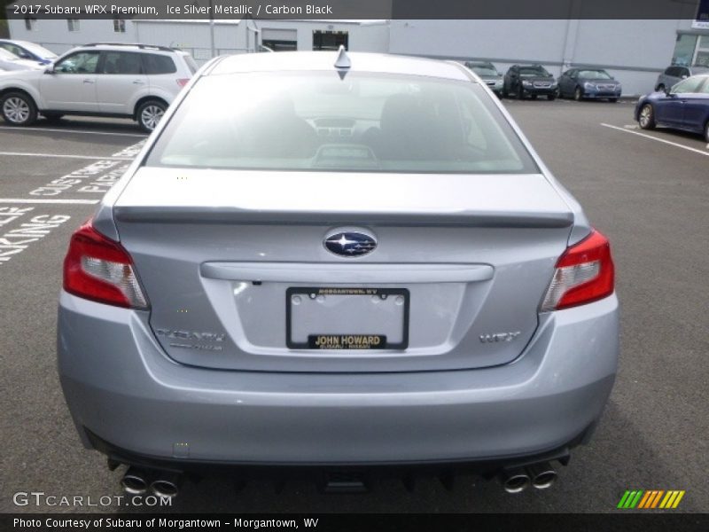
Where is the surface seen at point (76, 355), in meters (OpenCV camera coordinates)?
(-0.85, 0.27, 2.07)

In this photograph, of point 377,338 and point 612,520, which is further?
point 612,520

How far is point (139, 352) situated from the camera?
200cm

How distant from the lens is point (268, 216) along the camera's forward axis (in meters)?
1.96

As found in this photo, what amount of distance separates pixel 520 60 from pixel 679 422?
37606 millimetres

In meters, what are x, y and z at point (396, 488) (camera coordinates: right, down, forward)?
(0.17, 0.90, 2.71)

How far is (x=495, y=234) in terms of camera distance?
202cm

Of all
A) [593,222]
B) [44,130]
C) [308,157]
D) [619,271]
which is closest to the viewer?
[308,157]

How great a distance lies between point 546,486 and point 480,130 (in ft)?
4.82

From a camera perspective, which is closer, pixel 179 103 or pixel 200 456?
pixel 200 456

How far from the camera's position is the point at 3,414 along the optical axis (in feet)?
10.4

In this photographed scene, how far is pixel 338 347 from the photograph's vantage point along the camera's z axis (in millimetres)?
2012

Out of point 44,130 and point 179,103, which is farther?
point 44,130

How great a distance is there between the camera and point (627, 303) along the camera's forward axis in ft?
16.1

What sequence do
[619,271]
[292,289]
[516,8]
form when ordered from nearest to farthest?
1. [292,289]
2. [619,271]
3. [516,8]

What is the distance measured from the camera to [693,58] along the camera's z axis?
37.8m

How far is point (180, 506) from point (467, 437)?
123 centimetres

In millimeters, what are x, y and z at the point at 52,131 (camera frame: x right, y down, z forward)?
(-6174, -2747, 13805)

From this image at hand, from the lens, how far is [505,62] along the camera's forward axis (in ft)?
126

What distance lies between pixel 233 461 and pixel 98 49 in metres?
13.8

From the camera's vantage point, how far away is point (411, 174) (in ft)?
7.90

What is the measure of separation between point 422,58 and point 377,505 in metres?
2.34

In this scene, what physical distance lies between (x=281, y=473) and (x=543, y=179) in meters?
1.38
